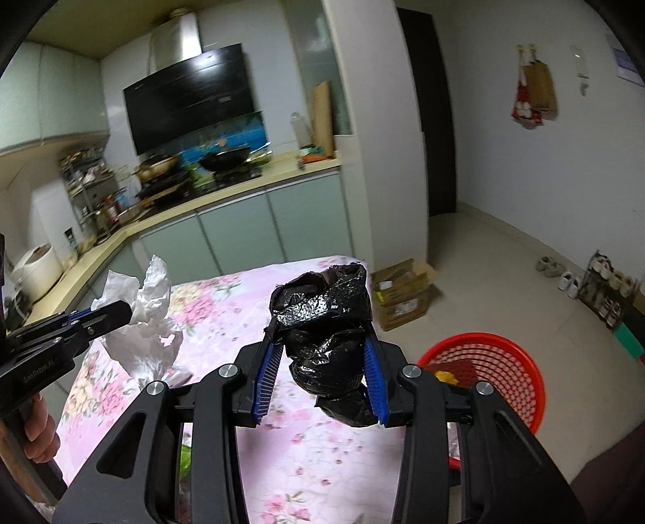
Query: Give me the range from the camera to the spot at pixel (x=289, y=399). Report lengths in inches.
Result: 11.2
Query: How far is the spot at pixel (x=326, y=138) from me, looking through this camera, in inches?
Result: 44.5
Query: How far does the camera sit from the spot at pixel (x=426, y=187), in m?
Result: 1.051
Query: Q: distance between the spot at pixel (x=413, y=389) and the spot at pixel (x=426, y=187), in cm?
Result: 115.9
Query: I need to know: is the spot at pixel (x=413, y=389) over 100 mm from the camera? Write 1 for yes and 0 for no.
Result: 0
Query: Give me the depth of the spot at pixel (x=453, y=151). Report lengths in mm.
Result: 1932
